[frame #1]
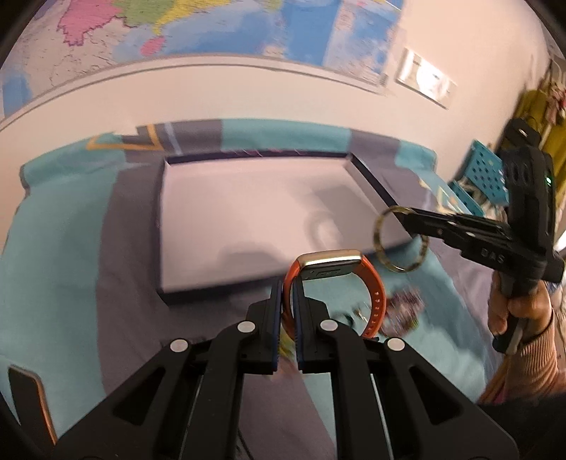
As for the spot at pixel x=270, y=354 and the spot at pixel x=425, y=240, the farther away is the spot at pixel x=425, y=240.
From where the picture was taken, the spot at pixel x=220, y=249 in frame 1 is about 0.207 metres away.
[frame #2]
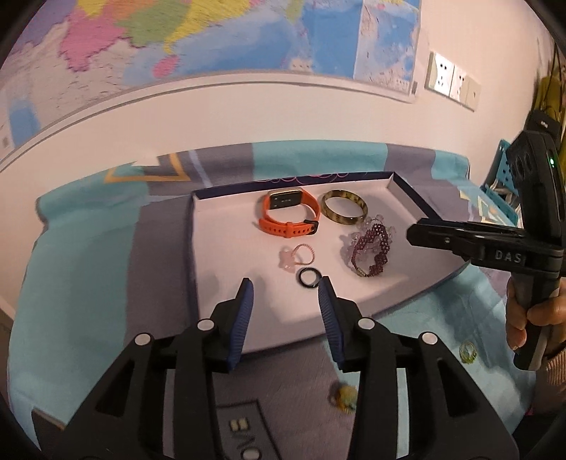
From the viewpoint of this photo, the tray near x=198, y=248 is 0.212 metres away.
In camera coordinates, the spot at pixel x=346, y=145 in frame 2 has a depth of 0.344 metres.
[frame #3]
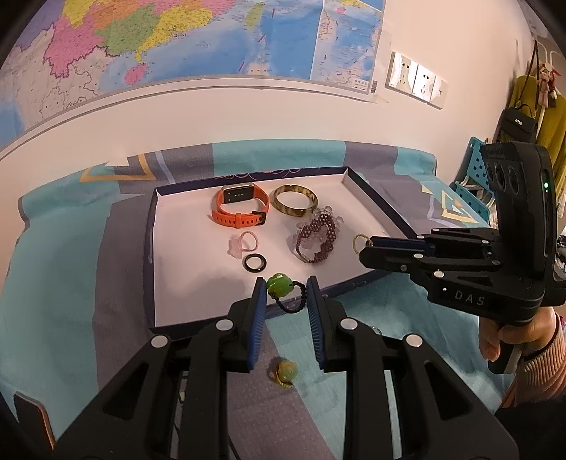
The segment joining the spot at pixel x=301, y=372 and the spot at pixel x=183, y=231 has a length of 0.191 metres.
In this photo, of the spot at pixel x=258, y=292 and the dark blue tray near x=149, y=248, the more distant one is the dark blue tray near x=149, y=248.
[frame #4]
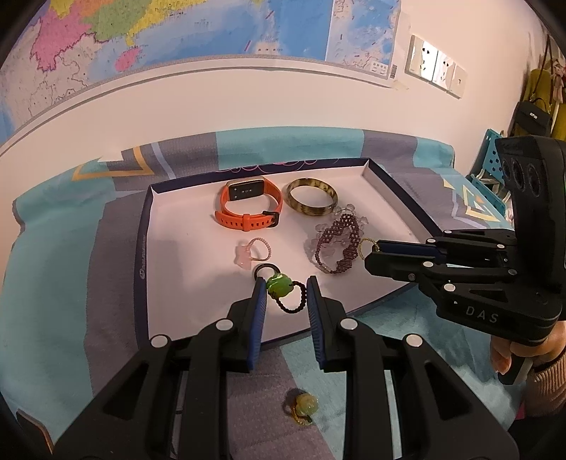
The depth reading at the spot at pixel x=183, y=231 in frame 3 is 0.231 metres.
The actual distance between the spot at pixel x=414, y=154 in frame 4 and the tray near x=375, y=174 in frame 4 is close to 0.231 metres.
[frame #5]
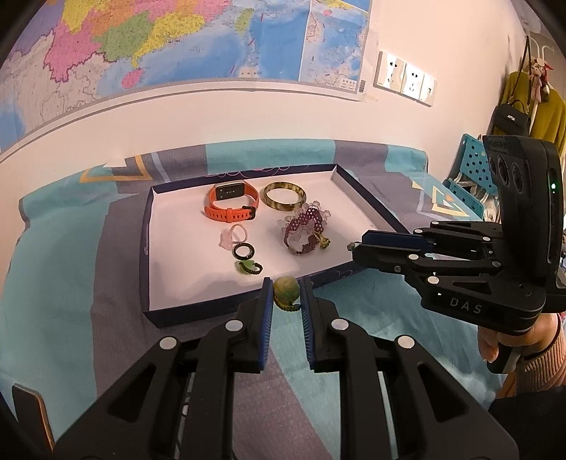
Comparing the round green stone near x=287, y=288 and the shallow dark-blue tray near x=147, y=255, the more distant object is the shallow dark-blue tray.
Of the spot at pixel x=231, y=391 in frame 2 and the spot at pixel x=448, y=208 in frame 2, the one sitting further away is the spot at pixel x=448, y=208 in frame 2.
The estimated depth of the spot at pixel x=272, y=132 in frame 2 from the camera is 0.308 metres.
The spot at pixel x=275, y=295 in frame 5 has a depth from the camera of 0.122 metres.
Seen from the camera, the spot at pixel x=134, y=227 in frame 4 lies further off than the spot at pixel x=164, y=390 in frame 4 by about 0.150 metres.
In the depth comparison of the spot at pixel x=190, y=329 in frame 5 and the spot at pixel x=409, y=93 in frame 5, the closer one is the spot at pixel x=190, y=329 in frame 5.
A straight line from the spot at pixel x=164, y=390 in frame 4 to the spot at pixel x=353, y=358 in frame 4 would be 0.064 metres long.
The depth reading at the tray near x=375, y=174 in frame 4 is 0.290 metres.
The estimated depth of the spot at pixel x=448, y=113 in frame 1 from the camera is 0.442 metres.
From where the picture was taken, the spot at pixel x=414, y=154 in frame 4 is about 0.419 metres away.
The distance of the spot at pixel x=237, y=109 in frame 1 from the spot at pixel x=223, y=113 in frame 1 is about 0.023 metres.
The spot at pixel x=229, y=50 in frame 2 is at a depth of 0.205 metres.
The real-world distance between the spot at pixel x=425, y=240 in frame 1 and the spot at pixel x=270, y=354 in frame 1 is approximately 0.184 metres.
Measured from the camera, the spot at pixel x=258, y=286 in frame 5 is 0.200 metres away.
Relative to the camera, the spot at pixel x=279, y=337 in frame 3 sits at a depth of 0.165 metres.
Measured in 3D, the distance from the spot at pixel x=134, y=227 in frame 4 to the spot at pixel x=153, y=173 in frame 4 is 0.107 metres.
